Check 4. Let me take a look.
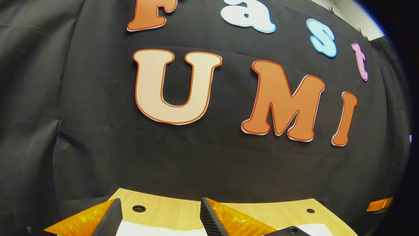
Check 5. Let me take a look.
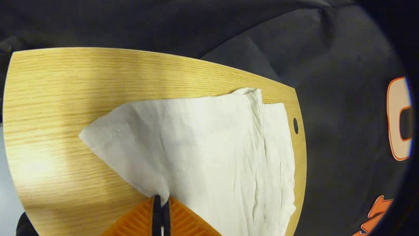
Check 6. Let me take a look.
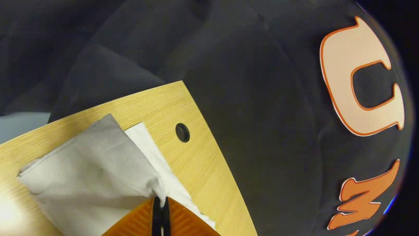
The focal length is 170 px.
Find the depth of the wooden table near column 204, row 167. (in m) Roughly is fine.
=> 0.49
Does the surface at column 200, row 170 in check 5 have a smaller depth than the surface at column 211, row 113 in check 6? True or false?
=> true
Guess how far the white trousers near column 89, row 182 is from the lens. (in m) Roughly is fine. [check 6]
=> 0.16
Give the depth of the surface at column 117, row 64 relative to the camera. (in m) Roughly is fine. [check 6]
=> 0.45
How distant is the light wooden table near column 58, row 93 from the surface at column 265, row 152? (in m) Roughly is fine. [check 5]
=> 0.32
